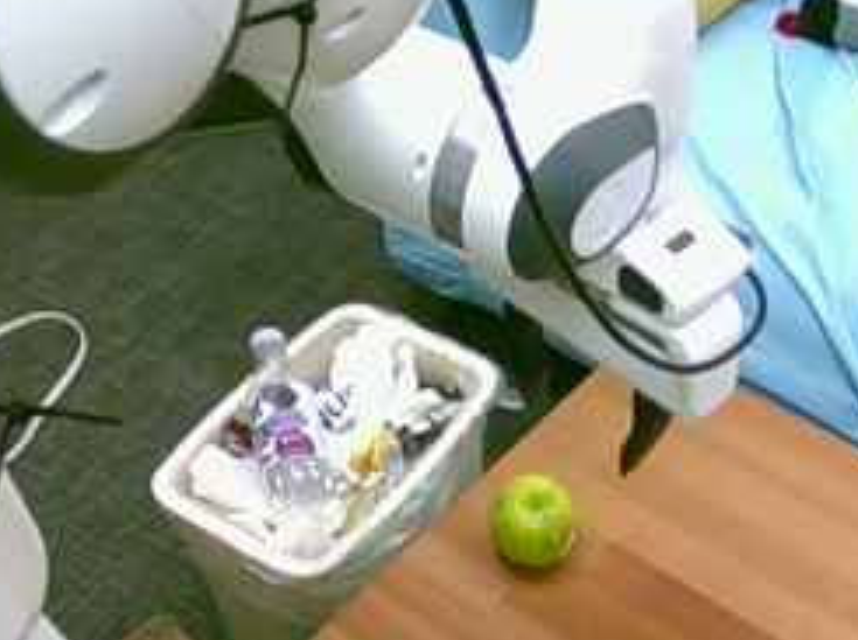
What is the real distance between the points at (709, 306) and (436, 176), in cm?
19.4
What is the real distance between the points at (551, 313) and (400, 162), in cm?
21.4
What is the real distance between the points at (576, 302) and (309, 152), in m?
0.207
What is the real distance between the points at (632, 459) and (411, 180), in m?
0.293
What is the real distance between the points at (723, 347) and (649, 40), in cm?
19.2
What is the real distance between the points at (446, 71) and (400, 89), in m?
0.024
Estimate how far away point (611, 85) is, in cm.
67.9
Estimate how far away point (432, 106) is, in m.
0.676
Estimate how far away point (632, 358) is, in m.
0.835
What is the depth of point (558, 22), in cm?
67.8
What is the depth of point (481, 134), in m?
0.662
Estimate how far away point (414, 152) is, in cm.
67.8
